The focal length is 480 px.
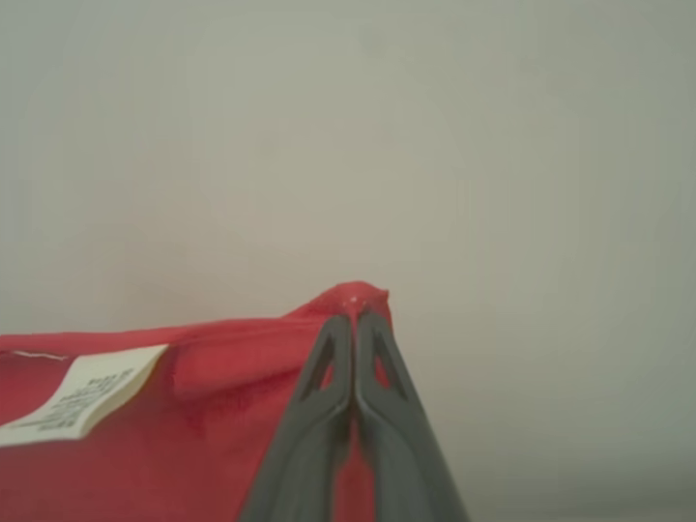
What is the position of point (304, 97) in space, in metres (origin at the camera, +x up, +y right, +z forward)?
(0.121, -0.032, 0.368)

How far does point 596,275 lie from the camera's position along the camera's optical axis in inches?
13.58

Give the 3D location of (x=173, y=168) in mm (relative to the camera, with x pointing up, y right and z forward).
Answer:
(76, -144, 410)

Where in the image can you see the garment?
[140,445]

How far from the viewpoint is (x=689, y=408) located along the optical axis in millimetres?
349

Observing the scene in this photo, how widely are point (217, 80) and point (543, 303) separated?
305 mm

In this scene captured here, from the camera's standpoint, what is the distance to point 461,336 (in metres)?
0.384

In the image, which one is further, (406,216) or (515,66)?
(406,216)

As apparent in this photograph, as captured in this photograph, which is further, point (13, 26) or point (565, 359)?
point (13, 26)

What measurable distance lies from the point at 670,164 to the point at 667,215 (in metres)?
0.034

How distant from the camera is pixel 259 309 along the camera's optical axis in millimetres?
424

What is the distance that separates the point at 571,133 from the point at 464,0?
11.4cm

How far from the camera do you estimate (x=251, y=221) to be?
1.327ft

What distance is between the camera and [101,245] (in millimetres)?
448

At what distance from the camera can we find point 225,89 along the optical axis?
0.382 meters

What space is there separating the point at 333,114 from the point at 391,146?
1.94 inches

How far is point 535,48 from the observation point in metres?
0.321

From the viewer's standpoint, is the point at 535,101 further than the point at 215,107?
No

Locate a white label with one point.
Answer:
(76, 401)
